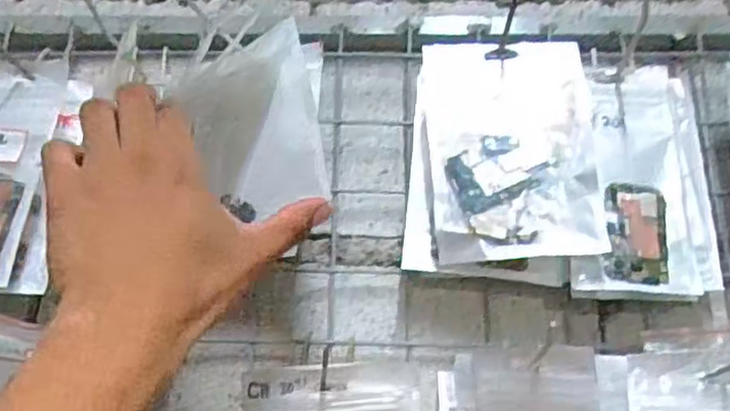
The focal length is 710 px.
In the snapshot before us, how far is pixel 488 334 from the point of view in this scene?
474mm

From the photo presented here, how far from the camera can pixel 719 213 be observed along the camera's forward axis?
496mm

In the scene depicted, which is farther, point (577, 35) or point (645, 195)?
point (577, 35)

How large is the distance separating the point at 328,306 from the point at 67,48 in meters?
0.281

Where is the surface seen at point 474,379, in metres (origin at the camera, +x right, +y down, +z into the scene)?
(0.066, 0.105, 0.425)

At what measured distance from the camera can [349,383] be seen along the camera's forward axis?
44.8 centimetres

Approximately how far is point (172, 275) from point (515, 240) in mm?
214

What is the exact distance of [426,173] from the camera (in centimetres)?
46.9

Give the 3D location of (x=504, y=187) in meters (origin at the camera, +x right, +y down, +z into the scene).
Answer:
(0.088, -0.011, 0.445)

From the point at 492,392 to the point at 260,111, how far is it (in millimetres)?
238

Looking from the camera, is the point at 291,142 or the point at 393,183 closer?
the point at 291,142

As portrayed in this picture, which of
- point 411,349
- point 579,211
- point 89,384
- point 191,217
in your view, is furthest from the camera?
point 411,349

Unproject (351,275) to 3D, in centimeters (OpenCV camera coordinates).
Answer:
(-1.0, 5.0, 50.1)

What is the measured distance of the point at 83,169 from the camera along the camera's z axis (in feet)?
1.151

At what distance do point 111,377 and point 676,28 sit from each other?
1.547 feet

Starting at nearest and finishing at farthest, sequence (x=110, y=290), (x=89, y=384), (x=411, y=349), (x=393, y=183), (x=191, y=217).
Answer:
1. (x=89, y=384)
2. (x=110, y=290)
3. (x=191, y=217)
4. (x=411, y=349)
5. (x=393, y=183)

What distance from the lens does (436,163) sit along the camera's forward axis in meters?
0.463

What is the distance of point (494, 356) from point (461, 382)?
1.17 inches

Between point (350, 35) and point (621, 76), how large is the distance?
0.201 metres

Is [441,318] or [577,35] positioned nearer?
[441,318]

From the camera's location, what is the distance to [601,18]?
1.808 ft

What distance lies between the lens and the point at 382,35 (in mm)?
545

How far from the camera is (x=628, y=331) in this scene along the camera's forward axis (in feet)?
1.575
